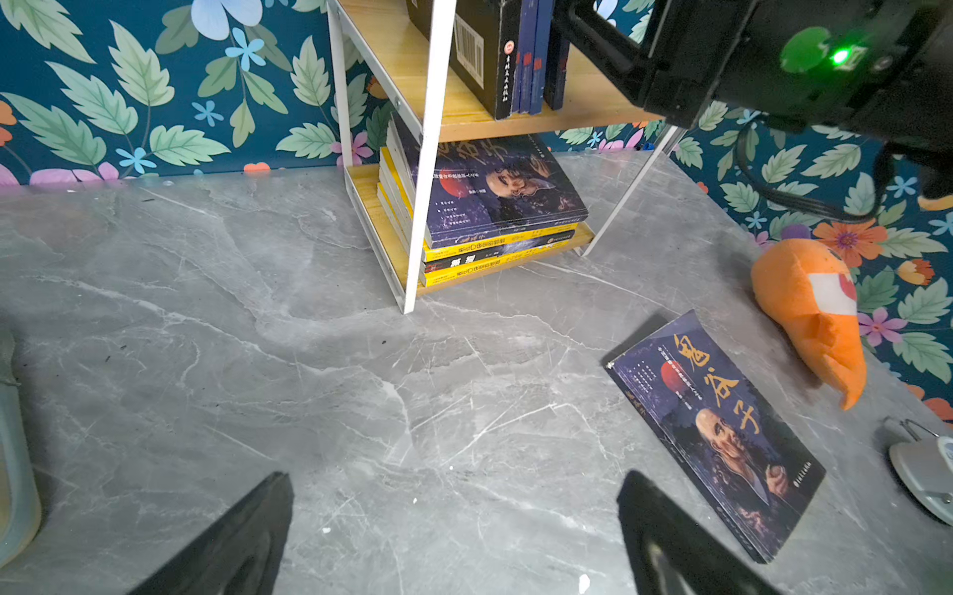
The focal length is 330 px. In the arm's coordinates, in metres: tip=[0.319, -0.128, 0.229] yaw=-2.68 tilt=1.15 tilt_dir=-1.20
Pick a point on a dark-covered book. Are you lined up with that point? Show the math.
Dark-covered book: pixel (504, 189)
Going straight down, the gripper lands at: (396, 554)
Offset right in the image ≈ 0.080 m
Offset up in the image ≈ 0.312 m
Image right, in the arm's axes = (cos(yaw), sin(yaw)) = (cos(-2.68), sin(-2.68)) = (-0.895, -0.445)
Image up, in the arm's axes = (-sin(yaw), cos(yaw)) = (0.445, -0.895)
Move = offset right × image right + offset up × image up = 0.080 × (-0.895, -0.445) + 0.312 × (0.445, -0.895) = (0.067, -0.315) m
Target = tip + move = (0.319, -0.128) + (0.067, -0.315) = (0.386, -0.443) m
Distance to move = √(0.067² + (-0.315)²) = 0.322 m
Lined up (within 0.02 m)? 0.322 ≥ 0.02, so no
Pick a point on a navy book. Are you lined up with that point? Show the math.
Navy book: pixel (541, 40)
Going straight down, the gripper lands at: (396, 554)
Offset right in the image ≈ 0.044 m
Offset up in the image ≈ 0.224 m
Image right, in the arm's axes = (cos(yaw), sin(yaw)) = (cos(-2.68), sin(-2.68)) = (-0.895, -0.445)
Image up, in the arm's axes = (-sin(yaw), cos(yaw)) = (0.445, -0.895)
Move = offset right × image right + offset up × image up = 0.044 × (-0.895, -0.445) + 0.224 × (0.445, -0.895) = (0.060, -0.220) m
Target = tip + move = (0.319, -0.128) + (0.060, -0.220) = (0.379, -0.348) m
Distance to move = √(0.060² + (-0.220)²) = 0.228 m
Lined up (within 0.02 m)? 0.228 ≥ 0.02, so no
